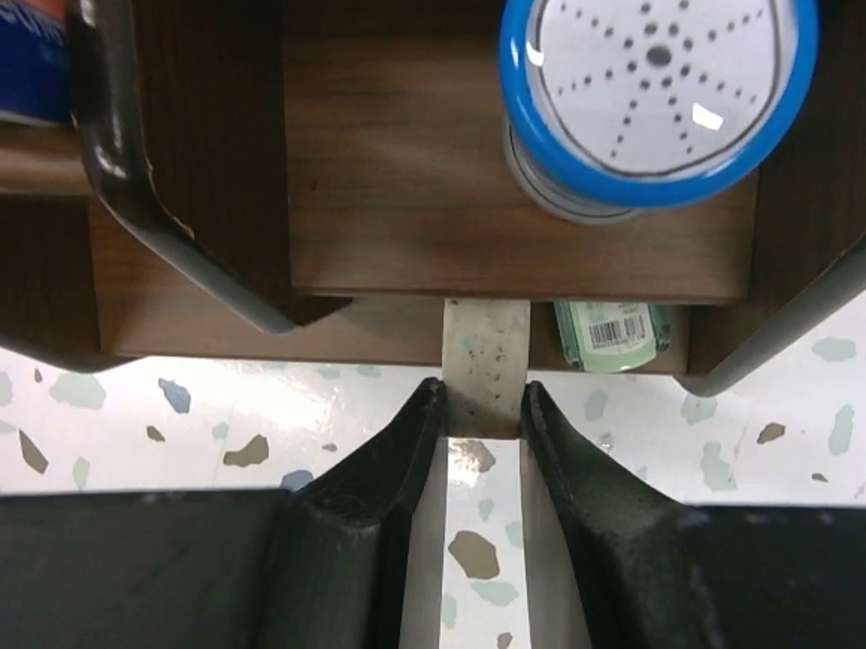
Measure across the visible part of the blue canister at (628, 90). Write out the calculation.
True size ≈ 2.6 cm
Endpoints: (503, 90), (807, 90)
Size in the image = 807 - 503 = 304 px
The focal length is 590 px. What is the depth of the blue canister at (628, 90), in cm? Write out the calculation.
Depth = focal length · true size / size in the image = 590 · 2.6 / 304 = 5.0 cm
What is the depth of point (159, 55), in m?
0.077
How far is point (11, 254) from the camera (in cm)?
14.1
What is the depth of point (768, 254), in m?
0.106
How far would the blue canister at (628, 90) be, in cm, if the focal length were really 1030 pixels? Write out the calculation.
Depth = focal length · true size / size in the image = 1030 · 2.6 / 304 = 8.8 cm
